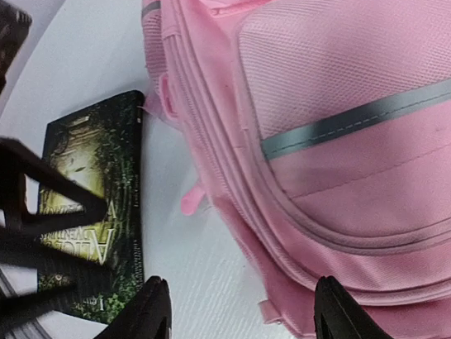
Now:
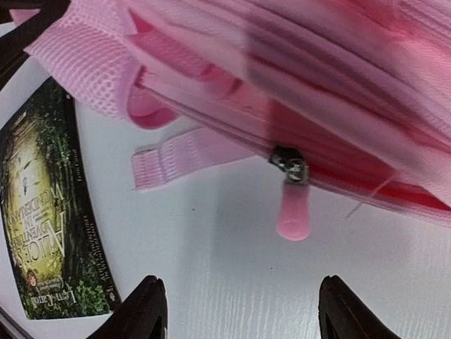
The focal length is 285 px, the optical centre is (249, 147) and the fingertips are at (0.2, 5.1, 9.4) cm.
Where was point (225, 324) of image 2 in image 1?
out of view
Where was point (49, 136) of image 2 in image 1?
[112, 152]
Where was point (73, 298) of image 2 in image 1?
[101, 306]
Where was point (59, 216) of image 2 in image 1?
[106, 231]
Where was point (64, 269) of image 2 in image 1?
[99, 278]
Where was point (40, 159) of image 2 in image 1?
[97, 170]
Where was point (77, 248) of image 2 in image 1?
[119, 266]
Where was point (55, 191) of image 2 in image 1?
[108, 207]
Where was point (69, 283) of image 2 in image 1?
[101, 292]
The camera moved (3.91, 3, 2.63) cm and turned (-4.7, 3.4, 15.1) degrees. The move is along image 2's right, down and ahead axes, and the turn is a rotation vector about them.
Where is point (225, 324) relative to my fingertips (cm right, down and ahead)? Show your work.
Match in image 1: out of view, so can't triangulate
Depth by eye ≈ 15.2 cm
Right of the camera ≈ -1.5 cm
Down from the camera ≈ 10.9 cm
From the fingertips = (right, down, depth) - fingertips = (-1.5, 10.9, 15.2) - (0.2, 5.1, 9.4) = (-1.7, 5.8, 5.8) cm
Would the fingertips close on that exact spot? no
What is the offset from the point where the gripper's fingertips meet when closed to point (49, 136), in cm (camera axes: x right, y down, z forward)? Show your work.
Match in image 1: (112, 152)
Lens distortion: too large to triangulate
Depth by eye ≈ 21.0 cm
Right of the camera ≈ -17.8 cm
Down from the camera ≈ -1.0 cm
From the fingertips = (right, down, depth) - fingertips = (-17.8, -1.0, 21.0) - (0.2, 5.1, 9.4) = (-18.0, -6.1, 11.6) cm
Would the fingertips close on that exact spot? no
